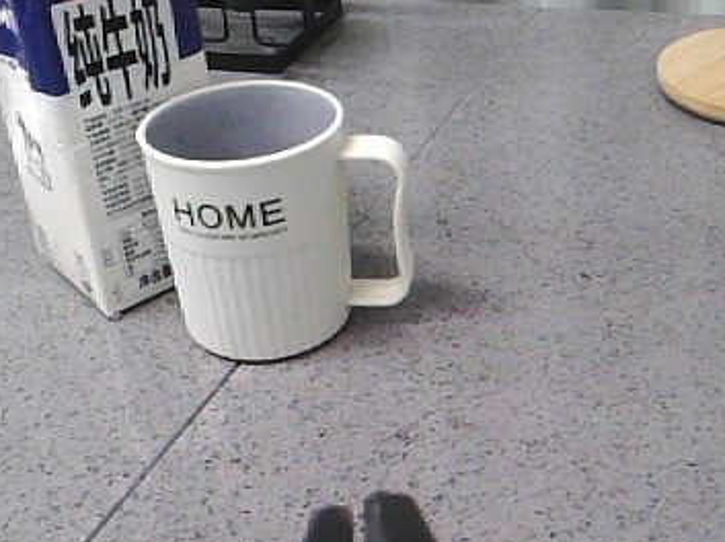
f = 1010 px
The distance between the lens and pixel (x=144, y=460) is 38.2 cm.
Relative to the camera, pixel (x=545, y=224) sits at a depth of 50.8 cm.
The depth of pixel (x=33, y=196) is 47.3 cm.
Of pixel (x=417, y=27) and pixel (x=183, y=3), the camera is farther from pixel (x=417, y=27).
Pixel (x=545, y=224) and pixel (x=144, y=460) are 23.5 cm apart.
